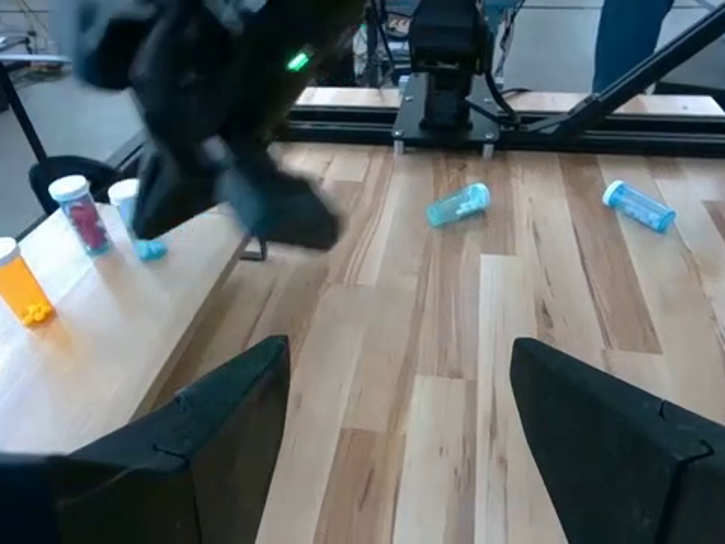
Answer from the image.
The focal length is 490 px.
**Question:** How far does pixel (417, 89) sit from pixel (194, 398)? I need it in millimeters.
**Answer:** Best guess: 666 millimeters.

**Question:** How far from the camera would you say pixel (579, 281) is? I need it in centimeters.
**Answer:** Its depth is about 41.2 centimeters.

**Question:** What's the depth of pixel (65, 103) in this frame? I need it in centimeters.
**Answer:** The depth is 306.9 centimeters.

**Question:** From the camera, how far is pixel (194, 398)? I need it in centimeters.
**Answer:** It's about 7.4 centimeters away.

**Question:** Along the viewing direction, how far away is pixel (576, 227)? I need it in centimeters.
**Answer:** It's roughly 47.0 centimeters from the lens.

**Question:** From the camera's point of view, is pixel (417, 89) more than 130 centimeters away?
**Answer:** no

